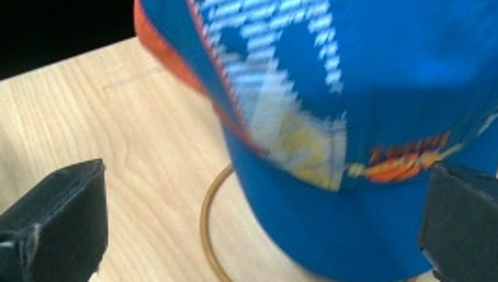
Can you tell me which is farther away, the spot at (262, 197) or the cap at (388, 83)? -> spot at (262, 197)
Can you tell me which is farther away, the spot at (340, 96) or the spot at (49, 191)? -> spot at (340, 96)
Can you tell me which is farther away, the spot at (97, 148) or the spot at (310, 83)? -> spot at (97, 148)
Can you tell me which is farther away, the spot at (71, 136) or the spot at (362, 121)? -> spot at (71, 136)
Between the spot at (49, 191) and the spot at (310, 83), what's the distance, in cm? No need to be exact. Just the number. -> 9
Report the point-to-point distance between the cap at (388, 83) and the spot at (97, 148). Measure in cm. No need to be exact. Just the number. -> 29
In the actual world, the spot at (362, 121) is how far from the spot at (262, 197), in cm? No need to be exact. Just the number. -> 10
